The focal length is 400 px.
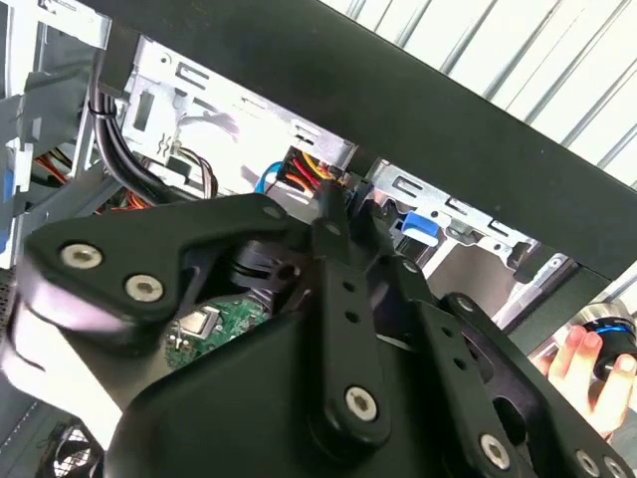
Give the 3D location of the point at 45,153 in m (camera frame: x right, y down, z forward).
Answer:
(-0.193, -0.059, 0.275)

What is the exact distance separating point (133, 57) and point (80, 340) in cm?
11.0

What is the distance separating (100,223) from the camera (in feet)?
0.255

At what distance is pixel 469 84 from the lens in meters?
0.300

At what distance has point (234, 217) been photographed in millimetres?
102

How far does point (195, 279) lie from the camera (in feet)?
0.309

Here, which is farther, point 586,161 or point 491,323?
point 586,161

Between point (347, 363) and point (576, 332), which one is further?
point (576, 332)

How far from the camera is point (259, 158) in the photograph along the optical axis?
0.329m

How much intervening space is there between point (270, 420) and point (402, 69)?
11.6 centimetres

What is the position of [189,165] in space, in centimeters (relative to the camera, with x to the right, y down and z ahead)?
(-10.8, -6.0, 33.0)

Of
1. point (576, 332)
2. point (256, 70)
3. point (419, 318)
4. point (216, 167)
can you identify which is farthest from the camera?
point (576, 332)

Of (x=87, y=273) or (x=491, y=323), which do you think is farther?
(x=491, y=323)

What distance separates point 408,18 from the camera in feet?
0.915

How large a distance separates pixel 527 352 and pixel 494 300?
0.095 feet

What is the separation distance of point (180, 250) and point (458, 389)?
0.063 metres

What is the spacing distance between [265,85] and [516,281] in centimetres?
14.6

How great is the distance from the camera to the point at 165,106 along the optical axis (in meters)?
0.252

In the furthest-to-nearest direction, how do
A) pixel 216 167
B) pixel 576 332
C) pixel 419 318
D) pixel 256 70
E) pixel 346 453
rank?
pixel 576 332, pixel 216 167, pixel 256 70, pixel 419 318, pixel 346 453

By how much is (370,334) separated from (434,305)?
1.45 inches

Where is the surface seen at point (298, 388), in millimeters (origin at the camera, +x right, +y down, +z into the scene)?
(-3, 27, 70)

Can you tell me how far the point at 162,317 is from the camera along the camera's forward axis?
0.068 metres

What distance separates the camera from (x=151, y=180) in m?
0.232
